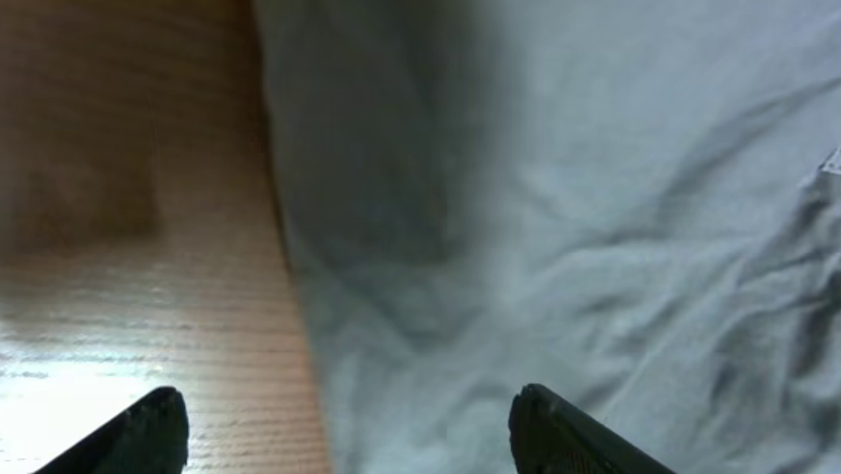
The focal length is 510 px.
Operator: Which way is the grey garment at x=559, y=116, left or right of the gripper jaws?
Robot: Right
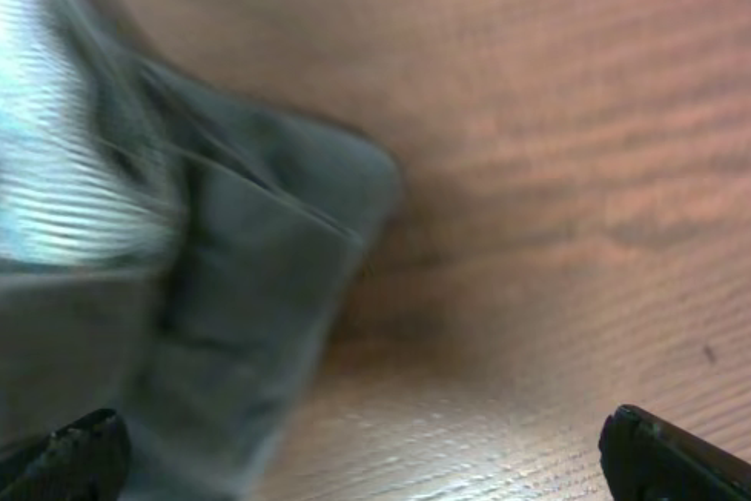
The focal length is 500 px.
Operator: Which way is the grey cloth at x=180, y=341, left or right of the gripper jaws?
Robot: Left
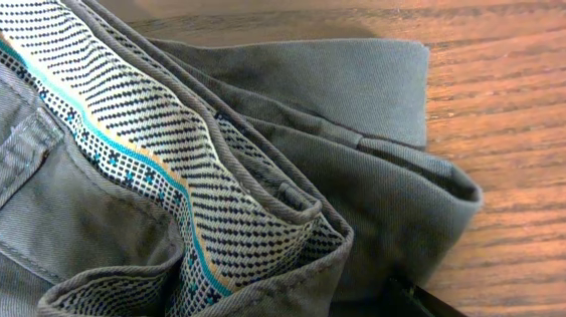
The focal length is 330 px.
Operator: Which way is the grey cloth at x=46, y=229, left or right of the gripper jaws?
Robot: Left
